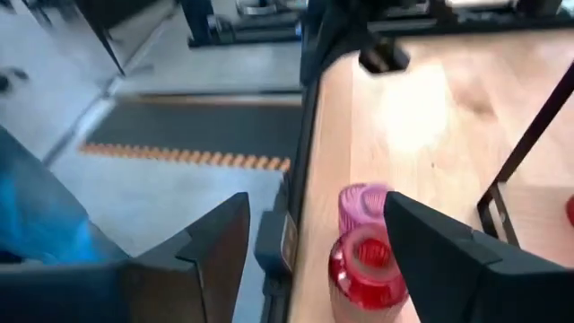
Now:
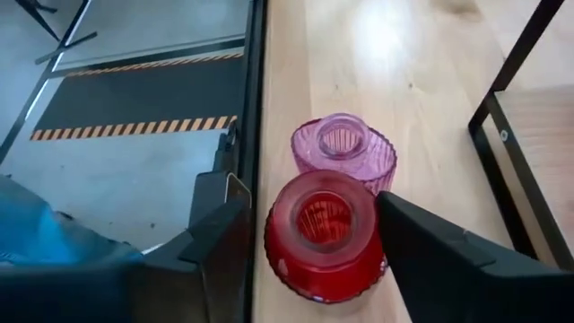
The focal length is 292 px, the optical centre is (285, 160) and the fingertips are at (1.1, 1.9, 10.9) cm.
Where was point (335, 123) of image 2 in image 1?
[375, 189]
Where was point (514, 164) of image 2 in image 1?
[508, 241]
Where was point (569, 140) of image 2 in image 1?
[554, 230]
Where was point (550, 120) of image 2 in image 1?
[541, 212]
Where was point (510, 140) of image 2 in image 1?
[507, 222]
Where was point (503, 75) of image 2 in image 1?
[506, 169]
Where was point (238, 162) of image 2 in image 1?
[287, 204]
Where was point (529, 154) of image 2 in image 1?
[520, 236]
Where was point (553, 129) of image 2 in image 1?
[543, 220]
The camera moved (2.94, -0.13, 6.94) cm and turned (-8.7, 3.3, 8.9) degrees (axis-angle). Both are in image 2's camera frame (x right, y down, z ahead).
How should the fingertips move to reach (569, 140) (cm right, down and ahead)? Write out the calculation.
In image 1: (554, 230)
Lens distortion: small
Without the rotation = (554, 230) rotated by (8.7, -3.3, -8.9) degrees = (525, 144)
Disparity in x = 525 − 569 = -44 px
Pixels from centre = 525 − 285 = 240 px
Depth = (focal length × move right − pixels from centre × move ahead) ÷ disparity = (292 × 2.94 − 240 × 6.94) ÷ (-44) = (858.48 − 1665.6) ÷ (-44) = -807.12 ÷ (-44) = 18.3 cm
Right of the camera ≈ 18.0 cm
Down from the camera ≈ -1.3 cm
Offset = (right, down, depth) − fingertips = (18.0, -1.3, 18.3) − (1.1, 1.9, 10.9) = (16.9, -3.2, 7.4) cm
If I closed now, would that point be between the fingertips? no
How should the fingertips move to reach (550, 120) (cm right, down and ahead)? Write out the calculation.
In image 1: (541, 212)
Lens distortion: small
Without the rotation = (541, 212) rotated by (8.7, -3.3, -8.9) degrees = (513, 129)
Disparity in x = 513 − 550 = -37 px
Pixels from centre = 513 − 285 = 228 px
Depth = (focal length × move right − pixels from centre × move ahead) ÷ disparity = (292 × 2.94 − 228 × 6.94) ÷ (-37) = (858.48 − 1582.32) ÷ (-37) = -723.84 ÷ (-37) = 19.6 cm
Right of the camera ≈ 18.0 cm
Down from the camera ≈ -2.7 cm
Offset = (right, down, depth) − fingertips = (18.0, -2.7, 19.6) − (1.1, 1.9, 10.9) = (16.9, -4.6, 8.7) cm
If I closed now, would that point be between the fingertips? no
